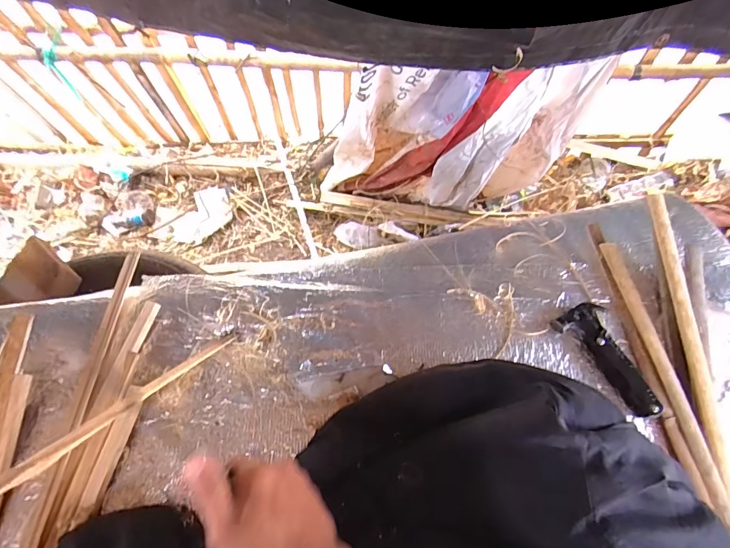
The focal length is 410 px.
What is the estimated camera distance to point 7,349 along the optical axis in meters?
0.508

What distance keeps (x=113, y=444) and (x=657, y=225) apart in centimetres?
78.6

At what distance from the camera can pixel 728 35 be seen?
83.0cm

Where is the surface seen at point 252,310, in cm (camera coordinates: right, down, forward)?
(-15.8, 5.1, 57.6)

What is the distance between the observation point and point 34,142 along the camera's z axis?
158.7cm

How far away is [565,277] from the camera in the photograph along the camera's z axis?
0.603m

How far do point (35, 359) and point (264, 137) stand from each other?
1.109m

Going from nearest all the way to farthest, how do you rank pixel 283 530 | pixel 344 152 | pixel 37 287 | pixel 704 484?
1. pixel 283 530
2. pixel 704 484
3. pixel 37 287
4. pixel 344 152

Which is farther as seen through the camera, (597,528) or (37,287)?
(37,287)

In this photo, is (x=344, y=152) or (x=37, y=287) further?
(x=344, y=152)

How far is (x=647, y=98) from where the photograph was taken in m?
1.297

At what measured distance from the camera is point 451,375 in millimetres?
463

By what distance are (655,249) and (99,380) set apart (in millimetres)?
791

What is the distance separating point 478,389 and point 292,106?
1.185 meters

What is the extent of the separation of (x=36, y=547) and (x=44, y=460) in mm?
295

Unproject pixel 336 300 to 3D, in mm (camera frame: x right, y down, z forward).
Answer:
(-41, 37, 580)

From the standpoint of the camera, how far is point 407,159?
3.898 ft

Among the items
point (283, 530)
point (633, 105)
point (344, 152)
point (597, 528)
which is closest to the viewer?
point (283, 530)

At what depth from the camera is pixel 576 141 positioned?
4.680ft

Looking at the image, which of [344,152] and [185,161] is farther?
[185,161]

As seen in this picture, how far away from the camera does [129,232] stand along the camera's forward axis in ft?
4.467

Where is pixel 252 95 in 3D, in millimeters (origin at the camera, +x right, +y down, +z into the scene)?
(-356, -566, 1304)

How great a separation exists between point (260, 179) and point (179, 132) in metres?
0.341
